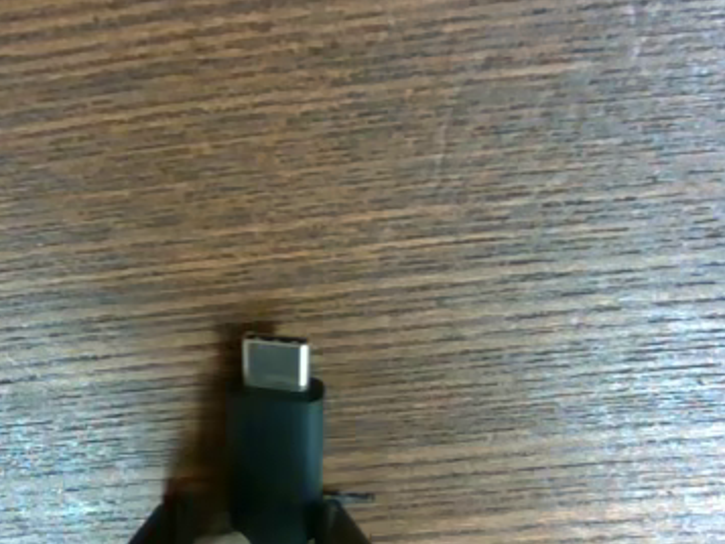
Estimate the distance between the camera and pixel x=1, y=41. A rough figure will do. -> approx. 66 mm
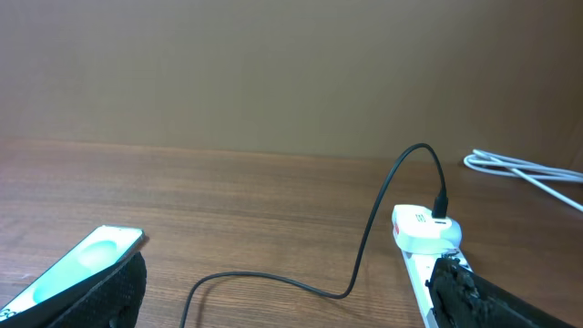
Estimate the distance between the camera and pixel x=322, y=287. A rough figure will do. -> approx. 322 mm
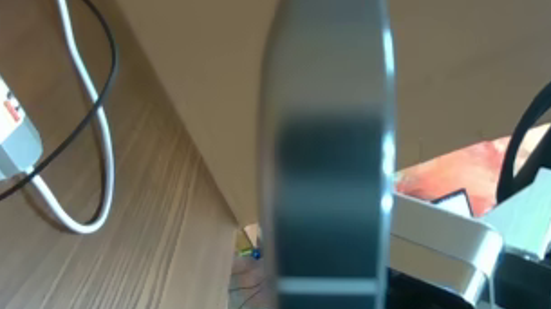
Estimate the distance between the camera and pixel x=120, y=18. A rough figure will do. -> approx. 838 mm
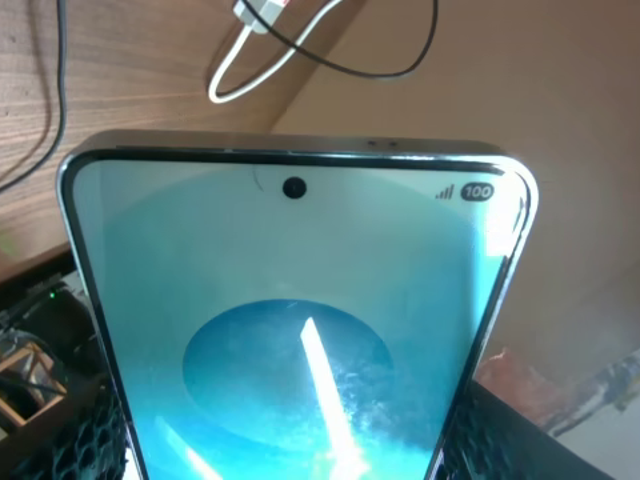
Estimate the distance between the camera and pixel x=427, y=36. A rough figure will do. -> approx. 731 mm
